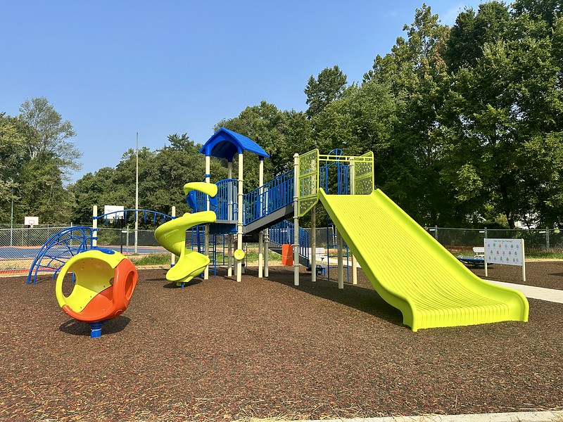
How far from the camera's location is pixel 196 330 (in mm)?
6094

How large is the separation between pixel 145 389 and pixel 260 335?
2306mm

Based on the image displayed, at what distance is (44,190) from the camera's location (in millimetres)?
44094

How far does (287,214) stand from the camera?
11.6 metres

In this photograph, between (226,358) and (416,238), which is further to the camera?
(416,238)

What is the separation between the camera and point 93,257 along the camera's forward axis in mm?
5598

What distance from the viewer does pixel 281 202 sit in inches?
468

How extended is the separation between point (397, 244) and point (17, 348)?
7062 mm

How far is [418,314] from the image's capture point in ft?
20.0

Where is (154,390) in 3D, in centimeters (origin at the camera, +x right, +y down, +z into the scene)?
(-121, 171, 368)

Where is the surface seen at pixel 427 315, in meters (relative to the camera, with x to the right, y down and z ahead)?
(2.32, 1.66, 6.14)

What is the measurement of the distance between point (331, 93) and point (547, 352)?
49.3 meters

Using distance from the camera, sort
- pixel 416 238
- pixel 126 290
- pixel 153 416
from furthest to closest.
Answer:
pixel 416 238 → pixel 126 290 → pixel 153 416

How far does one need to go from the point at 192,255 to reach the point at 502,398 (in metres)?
9.30

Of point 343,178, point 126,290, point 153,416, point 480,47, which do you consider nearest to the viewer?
point 153,416

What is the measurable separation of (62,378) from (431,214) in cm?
3001

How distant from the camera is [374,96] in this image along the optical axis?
33.7m

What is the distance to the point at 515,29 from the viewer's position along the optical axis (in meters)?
27.6

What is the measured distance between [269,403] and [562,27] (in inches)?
1153

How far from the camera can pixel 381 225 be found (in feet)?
30.2

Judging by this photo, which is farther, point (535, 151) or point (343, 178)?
point (535, 151)

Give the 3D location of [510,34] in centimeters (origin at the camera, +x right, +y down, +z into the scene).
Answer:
(1646, -1267, 2780)
